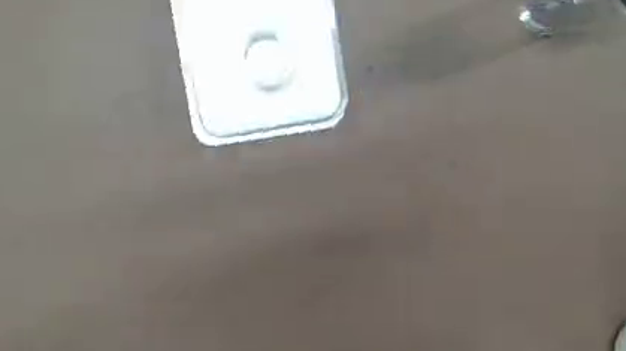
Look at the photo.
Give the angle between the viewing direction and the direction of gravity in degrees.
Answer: 11 degrees
